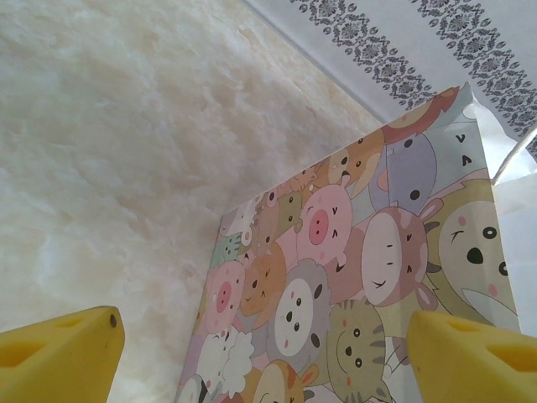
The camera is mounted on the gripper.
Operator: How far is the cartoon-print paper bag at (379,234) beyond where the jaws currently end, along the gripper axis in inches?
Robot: 3.6
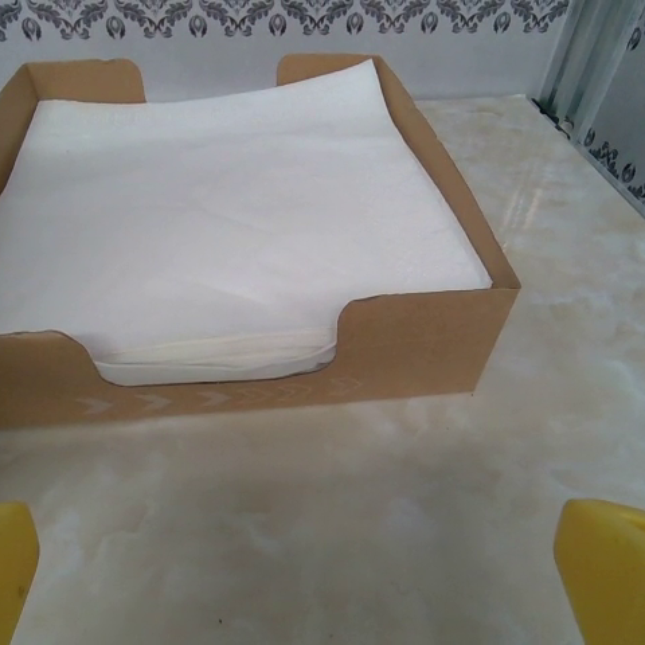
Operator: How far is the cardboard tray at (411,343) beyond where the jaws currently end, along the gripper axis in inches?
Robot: 3.8
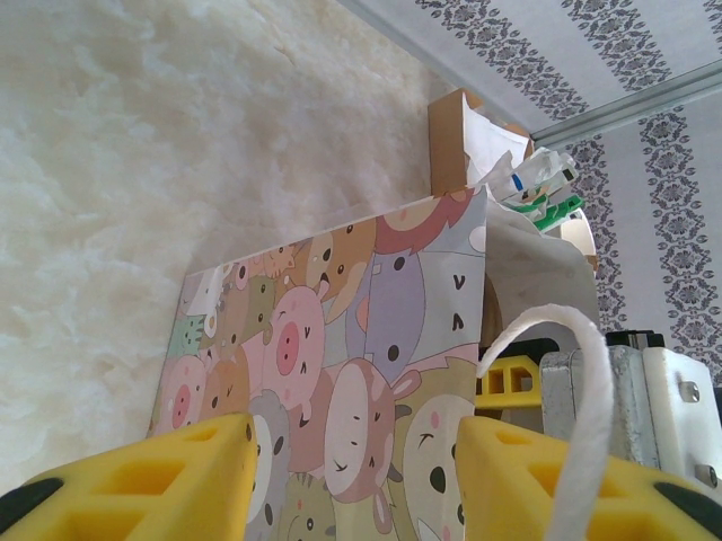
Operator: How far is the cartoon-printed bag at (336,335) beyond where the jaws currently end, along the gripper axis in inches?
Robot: 3.4
